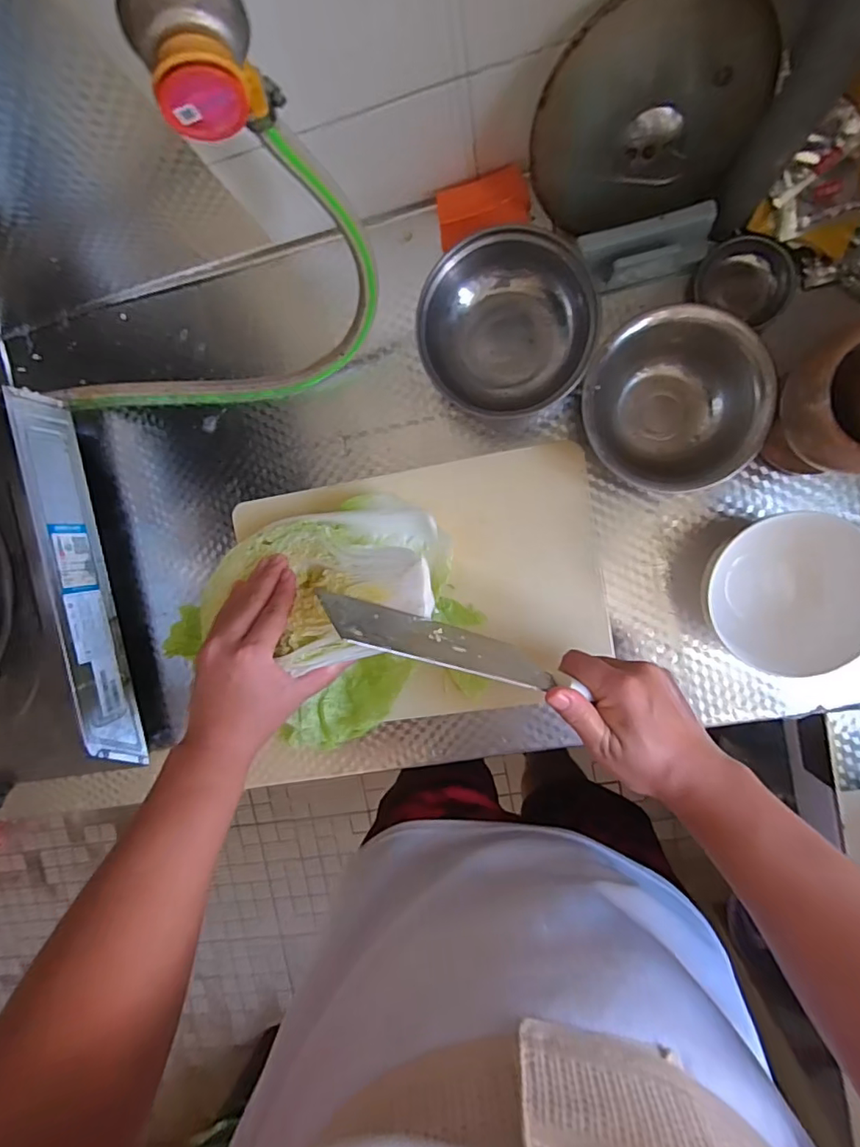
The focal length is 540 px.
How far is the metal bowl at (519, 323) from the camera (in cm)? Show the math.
Edge pixels: (507, 227), (507, 421)
Actual span: about 16.6 cm
Span in the image = 421 - 227 = 194 px
Depth = focal length * actual span / span in the image = 540 * 16.6 / 194 = 46.2 cm
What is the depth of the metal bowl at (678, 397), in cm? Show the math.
Edge pixels: (581, 397), (777, 397)
Actual span: about 16.3 cm
Span in the image = 777 - 581 = 196 px
Depth = focal length * actual span / span in the image = 540 * 16.3 / 196 = 44.9 cm
